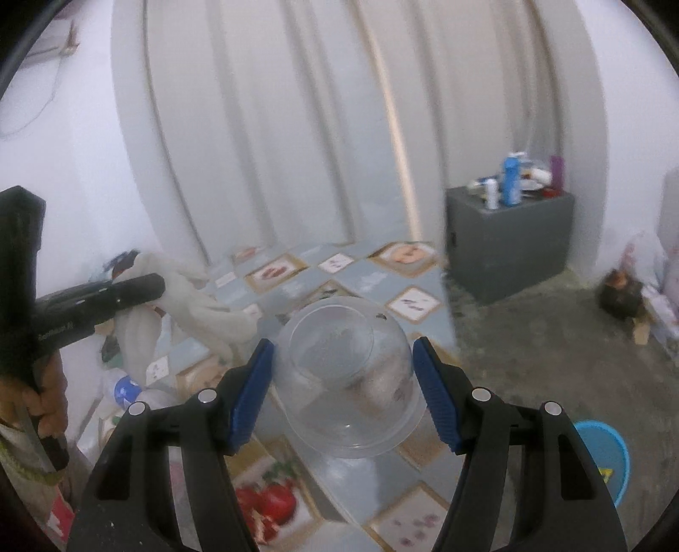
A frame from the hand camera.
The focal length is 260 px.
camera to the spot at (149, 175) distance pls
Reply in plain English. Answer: Around 96.1 cm.
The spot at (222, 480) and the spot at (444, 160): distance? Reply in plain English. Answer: About 113.6 cm, straight-line.
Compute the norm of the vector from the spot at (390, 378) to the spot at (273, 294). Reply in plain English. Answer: Straight line: 41.9 cm.
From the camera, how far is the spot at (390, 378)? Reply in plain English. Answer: The depth is 9.8 cm.
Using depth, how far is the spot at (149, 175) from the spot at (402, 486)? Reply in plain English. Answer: Looks like 148.8 cm.
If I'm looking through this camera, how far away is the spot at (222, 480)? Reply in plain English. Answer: Somewhere near 3.8 cm.
